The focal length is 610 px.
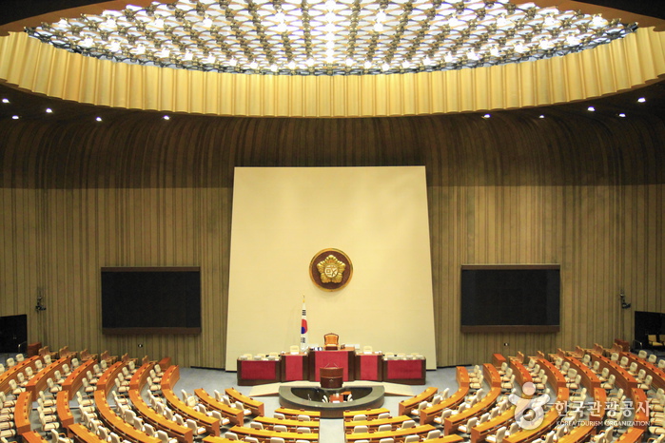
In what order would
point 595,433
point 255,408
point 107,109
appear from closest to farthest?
point 595,433, point 255,408, point 107,109

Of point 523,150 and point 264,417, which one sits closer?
point 264,417

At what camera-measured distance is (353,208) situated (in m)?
19.0

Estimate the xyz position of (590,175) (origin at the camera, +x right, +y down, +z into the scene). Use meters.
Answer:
(8.13, -1.45, 19.30)

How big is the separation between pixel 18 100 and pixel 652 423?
53.2 ft

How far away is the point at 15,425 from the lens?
1209 centimetres

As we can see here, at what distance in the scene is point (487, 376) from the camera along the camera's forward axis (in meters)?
17.1

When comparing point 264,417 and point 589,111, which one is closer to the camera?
point 264,417

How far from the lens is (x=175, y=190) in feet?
64.3

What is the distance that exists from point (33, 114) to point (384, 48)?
32.5 feet

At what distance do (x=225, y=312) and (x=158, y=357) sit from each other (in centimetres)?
264

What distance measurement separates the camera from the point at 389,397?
16.2m

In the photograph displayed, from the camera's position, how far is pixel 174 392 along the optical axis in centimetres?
1689

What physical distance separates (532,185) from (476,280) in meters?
3.53

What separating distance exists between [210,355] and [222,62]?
9075 mm

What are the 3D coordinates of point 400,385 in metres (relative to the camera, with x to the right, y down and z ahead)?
(1.89, 4.60, 17.16)

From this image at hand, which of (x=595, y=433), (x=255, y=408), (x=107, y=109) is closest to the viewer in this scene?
(x=595, y=433)

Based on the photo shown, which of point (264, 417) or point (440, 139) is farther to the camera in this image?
point (440, 139)

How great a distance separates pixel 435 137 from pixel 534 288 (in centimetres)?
569

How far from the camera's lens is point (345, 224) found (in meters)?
18.9

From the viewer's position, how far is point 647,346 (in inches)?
742

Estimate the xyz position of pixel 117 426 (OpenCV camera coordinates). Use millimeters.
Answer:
(-4258, 4060, 12125)

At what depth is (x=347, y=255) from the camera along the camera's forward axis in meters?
18.9
